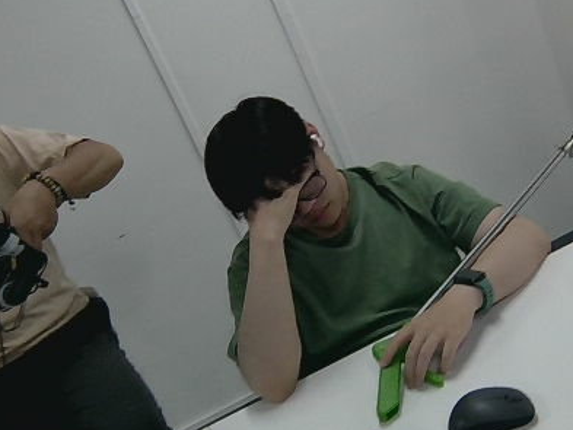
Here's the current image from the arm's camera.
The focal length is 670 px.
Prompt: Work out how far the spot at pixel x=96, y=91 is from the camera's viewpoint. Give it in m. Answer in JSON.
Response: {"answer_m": 2.15}

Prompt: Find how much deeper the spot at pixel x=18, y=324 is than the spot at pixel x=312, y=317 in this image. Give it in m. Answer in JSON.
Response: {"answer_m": 0.19}

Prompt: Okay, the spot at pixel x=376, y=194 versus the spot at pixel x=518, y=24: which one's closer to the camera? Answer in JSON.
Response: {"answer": "spot at pixel x=376, y=194"}

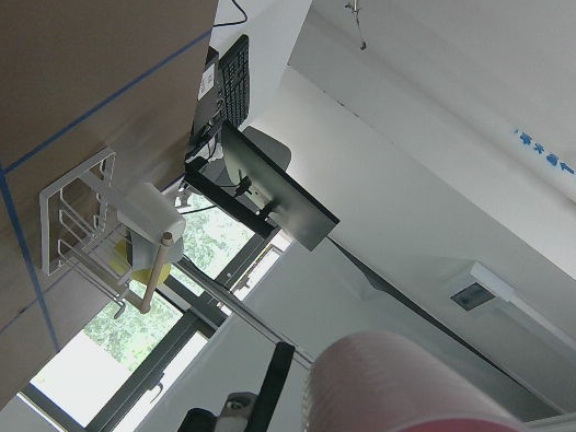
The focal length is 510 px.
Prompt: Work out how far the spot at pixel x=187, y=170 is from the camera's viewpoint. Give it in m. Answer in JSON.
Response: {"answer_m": 1.28}

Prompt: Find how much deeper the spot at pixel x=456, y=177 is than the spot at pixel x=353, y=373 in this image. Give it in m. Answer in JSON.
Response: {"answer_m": 2.17}

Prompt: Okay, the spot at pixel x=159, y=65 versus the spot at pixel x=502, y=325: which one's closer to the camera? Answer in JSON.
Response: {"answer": "spot at pixel x=159, y=65"}

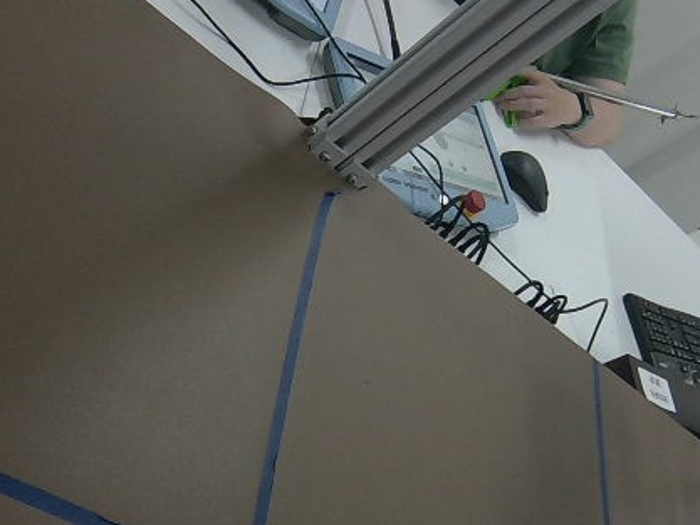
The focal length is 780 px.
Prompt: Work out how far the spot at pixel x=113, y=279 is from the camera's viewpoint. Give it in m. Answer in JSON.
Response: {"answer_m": 0.49}

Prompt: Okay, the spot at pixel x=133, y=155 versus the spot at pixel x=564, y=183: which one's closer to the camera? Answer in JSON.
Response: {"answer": "spot at pixel x=133, y=155"}

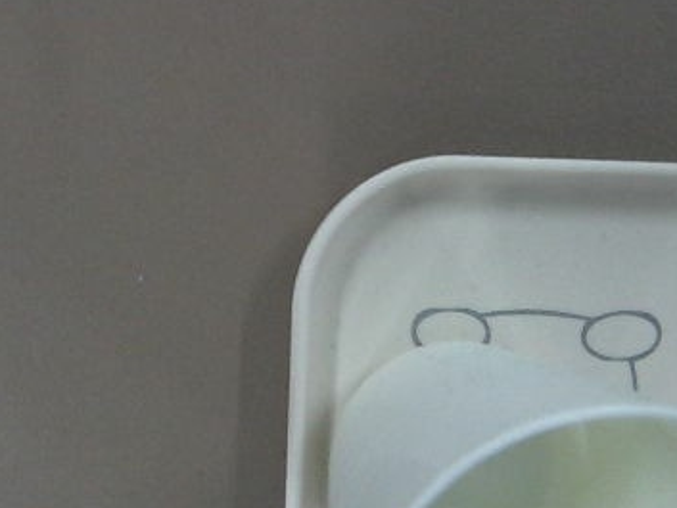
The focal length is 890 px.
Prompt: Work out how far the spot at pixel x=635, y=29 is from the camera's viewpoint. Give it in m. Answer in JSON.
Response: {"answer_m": 0.21}

